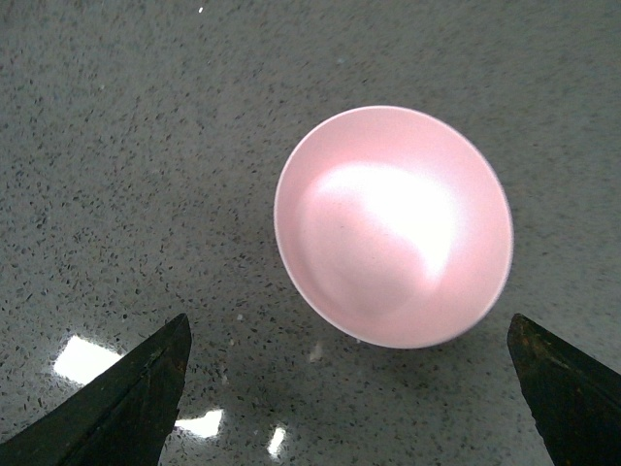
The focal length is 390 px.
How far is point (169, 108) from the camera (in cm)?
22.0
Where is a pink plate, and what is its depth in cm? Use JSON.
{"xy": [393, 225], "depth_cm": 22.5}
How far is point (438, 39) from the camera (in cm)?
26.5
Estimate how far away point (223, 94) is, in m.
0.228
